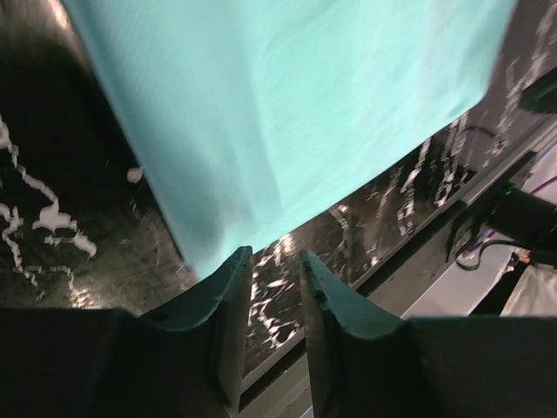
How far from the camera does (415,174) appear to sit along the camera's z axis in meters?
0.28

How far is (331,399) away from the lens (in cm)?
6.9

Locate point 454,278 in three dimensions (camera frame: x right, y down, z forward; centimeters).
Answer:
(27.9, 10.5, 53.8)

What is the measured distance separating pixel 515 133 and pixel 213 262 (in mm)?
402

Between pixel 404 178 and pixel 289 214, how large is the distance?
12.4 centimetres

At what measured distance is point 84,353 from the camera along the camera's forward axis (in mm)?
31

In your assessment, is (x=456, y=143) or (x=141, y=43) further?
(x=456, y=143)

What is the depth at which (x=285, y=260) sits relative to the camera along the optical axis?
0.22 meters

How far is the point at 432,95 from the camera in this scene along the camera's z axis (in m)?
0.22

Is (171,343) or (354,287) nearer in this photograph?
(171,343)

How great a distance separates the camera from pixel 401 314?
1.463ft

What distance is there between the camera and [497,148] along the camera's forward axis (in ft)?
1.24

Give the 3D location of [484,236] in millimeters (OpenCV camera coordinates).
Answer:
(283, 34, 466)

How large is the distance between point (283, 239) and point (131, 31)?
0.13 metres

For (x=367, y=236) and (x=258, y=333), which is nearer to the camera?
(x=258, y=333)

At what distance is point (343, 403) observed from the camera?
0.06 m

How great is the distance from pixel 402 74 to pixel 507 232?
0.34 meters

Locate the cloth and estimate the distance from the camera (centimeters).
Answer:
[287, 113], 15.0 centimeters
